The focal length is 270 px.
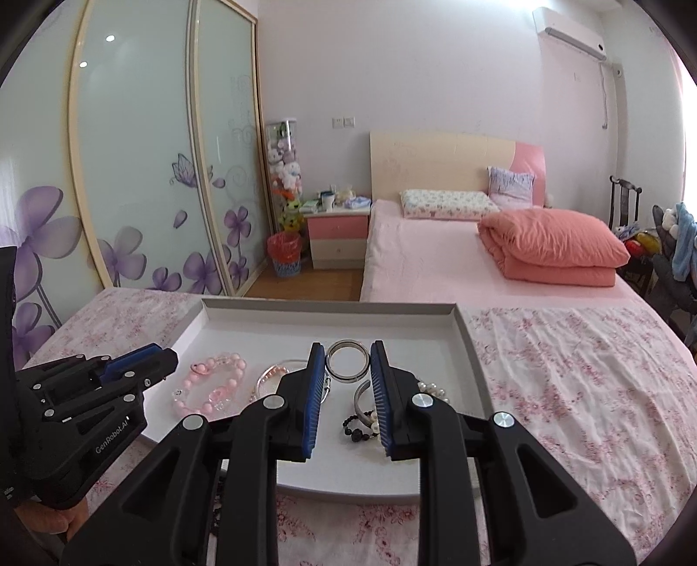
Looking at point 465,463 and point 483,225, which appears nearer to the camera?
point 465,463

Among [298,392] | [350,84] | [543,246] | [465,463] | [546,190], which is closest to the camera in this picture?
[465,463]

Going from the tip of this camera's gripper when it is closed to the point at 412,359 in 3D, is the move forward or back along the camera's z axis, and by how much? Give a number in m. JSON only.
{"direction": "forward", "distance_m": 0.130}

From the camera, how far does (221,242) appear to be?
152.3 cm

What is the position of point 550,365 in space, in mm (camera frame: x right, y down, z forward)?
(220, 90, 221)

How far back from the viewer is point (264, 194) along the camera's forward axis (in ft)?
6.805

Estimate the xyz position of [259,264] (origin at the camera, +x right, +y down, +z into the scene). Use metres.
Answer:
(-0.701, -0.148, 2.051)

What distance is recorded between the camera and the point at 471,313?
0.320 meters

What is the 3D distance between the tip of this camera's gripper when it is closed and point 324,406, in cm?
11.5

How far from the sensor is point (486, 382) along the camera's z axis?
18.5 cm

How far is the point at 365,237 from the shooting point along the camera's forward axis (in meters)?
1.869

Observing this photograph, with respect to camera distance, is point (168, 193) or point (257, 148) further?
point (257, 148)

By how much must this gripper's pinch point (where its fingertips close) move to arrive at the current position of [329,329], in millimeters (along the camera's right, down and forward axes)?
(-22, 17, 176)

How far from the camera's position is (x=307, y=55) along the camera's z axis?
1.536 m

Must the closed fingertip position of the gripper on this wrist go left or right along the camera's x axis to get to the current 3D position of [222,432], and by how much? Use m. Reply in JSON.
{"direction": "left", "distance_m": 0.039}

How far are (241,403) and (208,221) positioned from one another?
145.0 centimetres

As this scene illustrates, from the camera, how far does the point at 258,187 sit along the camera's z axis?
197.3cm

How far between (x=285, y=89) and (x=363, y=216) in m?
1.248

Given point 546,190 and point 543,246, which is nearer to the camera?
point 543,246

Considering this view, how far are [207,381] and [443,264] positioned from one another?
103.8cm

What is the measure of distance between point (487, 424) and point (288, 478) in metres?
0.164

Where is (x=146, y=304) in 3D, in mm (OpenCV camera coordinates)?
(-358, 40, 379)

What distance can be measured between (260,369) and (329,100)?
2095 mm

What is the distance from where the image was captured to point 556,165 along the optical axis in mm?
1655

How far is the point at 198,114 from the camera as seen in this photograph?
1.099 m

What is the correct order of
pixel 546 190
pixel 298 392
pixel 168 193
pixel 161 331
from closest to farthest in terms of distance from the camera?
pixel 298 392 < pixel 161 331 < pixel 168 193 < pixel 546 190

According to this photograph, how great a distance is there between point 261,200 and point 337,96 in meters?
1.040
